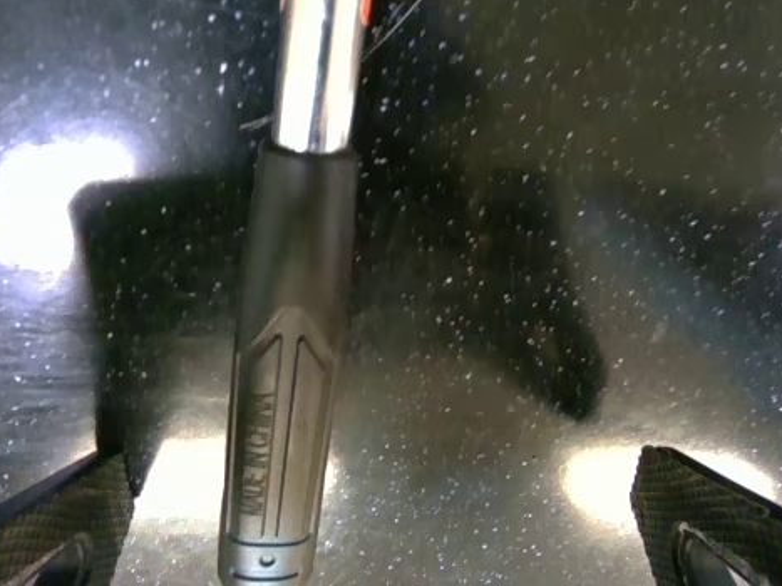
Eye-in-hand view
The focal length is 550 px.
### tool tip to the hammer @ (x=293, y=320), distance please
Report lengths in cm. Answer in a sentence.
The separation between the fingertips and the hammer @ (x=293, y=320) measures 3.2 centimetres.

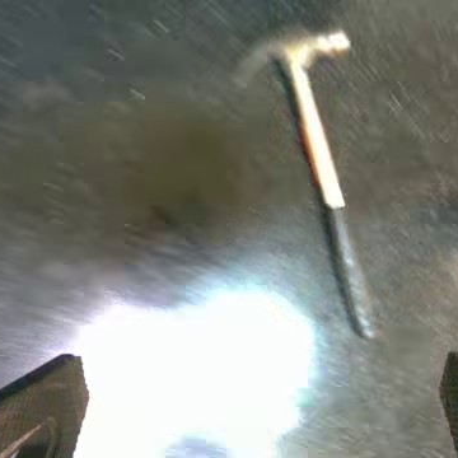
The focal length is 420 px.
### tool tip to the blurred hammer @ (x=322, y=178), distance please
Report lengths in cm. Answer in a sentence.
The separation between the fingertips and the blurred hammer @ (x=322, y=178) measures 17.4 centimetres.

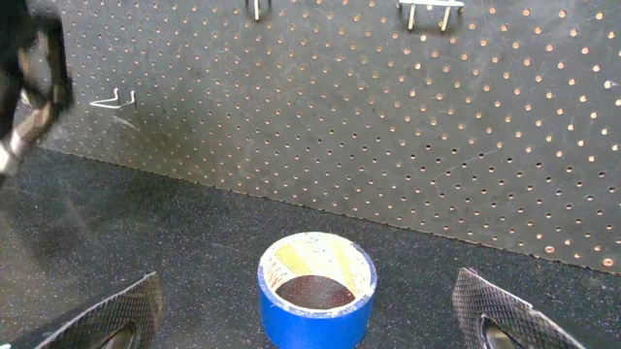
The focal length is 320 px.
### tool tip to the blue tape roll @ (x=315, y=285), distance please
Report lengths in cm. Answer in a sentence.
The separation between the fingertips and the blue tape roll @ (x=315, y=285) measures 21.0 centimetres.

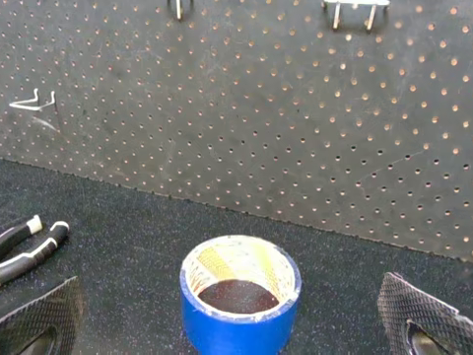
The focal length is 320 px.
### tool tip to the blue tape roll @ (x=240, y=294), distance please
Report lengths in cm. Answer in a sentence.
The separation between the fingertips and the blue tape roll @ (x=240, y=294) measures 20.6 centimetres.

